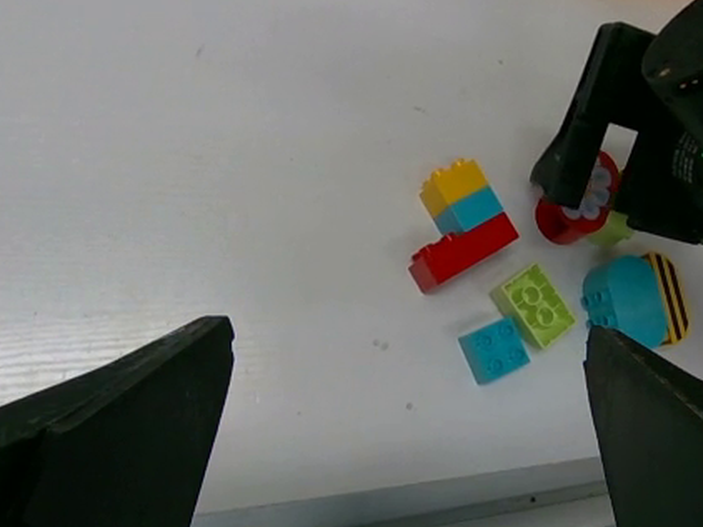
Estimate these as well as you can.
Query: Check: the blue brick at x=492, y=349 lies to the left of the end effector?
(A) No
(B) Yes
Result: A
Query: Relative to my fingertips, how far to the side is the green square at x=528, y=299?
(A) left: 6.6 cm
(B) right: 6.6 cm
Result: B
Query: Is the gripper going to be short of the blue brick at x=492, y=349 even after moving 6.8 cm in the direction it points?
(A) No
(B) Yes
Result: B
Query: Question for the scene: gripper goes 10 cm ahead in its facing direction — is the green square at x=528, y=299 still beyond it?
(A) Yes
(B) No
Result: A
